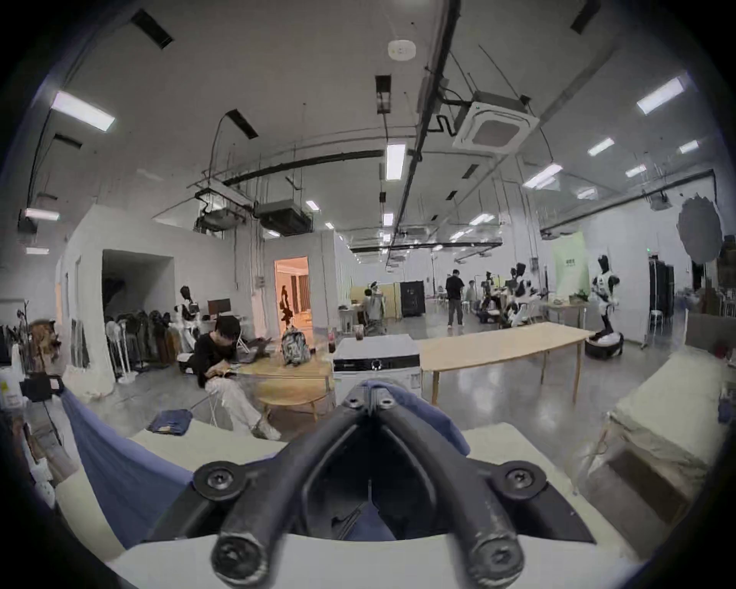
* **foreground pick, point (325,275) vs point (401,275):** Point (325,275)
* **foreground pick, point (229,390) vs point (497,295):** Point (229,390)
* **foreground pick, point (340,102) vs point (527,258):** Point (340,102)
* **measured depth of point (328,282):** 631 centimeters
